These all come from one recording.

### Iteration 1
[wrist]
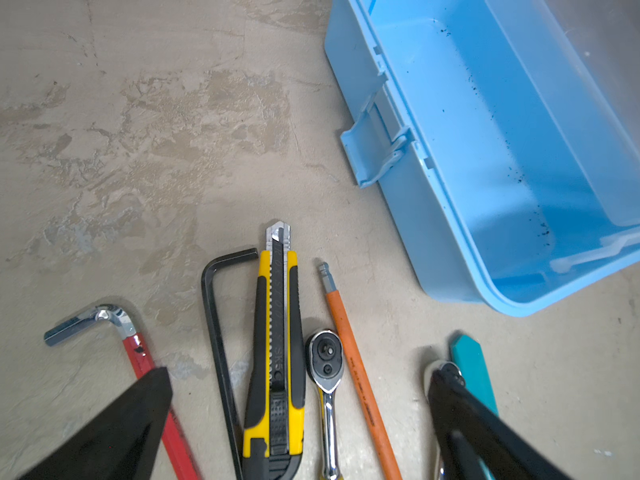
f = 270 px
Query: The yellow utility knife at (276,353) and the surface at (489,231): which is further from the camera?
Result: the surface at (489,231)
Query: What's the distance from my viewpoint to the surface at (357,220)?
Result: around 23.0 centimeters
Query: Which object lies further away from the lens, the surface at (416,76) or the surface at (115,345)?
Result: the surface at (416,76)
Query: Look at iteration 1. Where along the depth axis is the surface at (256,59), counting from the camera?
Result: around 24.5 centimeters
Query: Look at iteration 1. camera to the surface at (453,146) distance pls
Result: around 26.3 centimeters

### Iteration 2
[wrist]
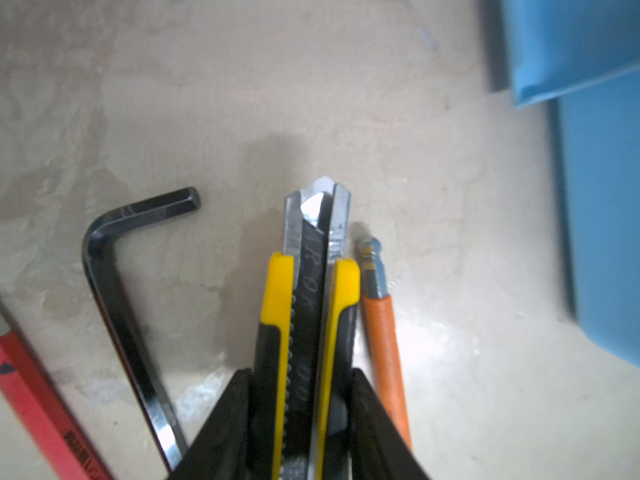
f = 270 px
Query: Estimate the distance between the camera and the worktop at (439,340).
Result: around 12.3 centimeters
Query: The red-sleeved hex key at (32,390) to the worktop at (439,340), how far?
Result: around 16.1 centimeters
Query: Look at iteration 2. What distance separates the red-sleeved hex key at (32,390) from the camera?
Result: around 9.2 centimeters
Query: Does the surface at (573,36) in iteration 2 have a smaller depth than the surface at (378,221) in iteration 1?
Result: yes
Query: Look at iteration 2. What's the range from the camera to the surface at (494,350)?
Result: around 12.8 centimeters
